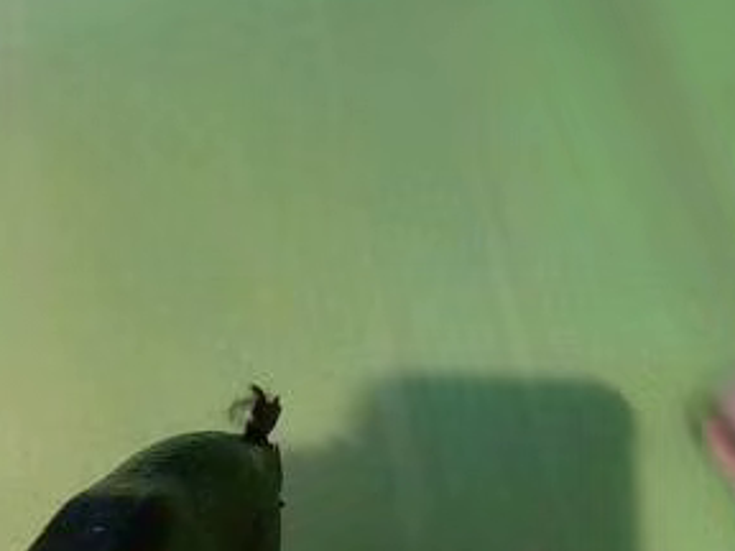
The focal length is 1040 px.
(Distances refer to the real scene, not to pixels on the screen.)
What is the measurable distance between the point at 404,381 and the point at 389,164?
0.05m

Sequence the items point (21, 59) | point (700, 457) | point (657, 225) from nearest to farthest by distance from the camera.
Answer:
point (700, 457) → point (657, 225) → point (21, 59)

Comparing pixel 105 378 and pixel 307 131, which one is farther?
pixel 307 131

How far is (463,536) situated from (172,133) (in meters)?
0.10

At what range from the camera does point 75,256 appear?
0.674ft

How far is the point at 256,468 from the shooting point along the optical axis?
9.7cm

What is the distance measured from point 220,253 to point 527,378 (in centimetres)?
6.3

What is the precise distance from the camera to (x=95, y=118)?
225mm

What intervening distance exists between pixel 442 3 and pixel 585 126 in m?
0.05

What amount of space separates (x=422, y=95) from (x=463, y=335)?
5.9 cm

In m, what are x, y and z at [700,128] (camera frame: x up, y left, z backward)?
(0.031, -0.071, -0.217)

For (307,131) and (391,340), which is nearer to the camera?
(391,340)

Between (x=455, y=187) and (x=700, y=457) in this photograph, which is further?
(x=455, y=187)

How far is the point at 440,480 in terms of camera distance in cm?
17.5

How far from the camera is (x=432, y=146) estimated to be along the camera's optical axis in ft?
0.71

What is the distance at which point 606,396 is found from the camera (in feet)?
0.60

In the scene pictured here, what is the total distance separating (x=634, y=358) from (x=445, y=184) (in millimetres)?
53

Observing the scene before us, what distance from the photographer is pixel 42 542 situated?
76 mm

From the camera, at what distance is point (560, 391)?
0.18 m

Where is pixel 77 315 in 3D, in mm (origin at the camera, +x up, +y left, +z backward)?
(-8, 51, -198)

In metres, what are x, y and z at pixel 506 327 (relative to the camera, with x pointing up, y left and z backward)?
(-0.010, -0.026, -0.192)

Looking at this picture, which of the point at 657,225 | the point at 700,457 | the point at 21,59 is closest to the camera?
the point at 700,457

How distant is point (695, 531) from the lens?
0.545ft
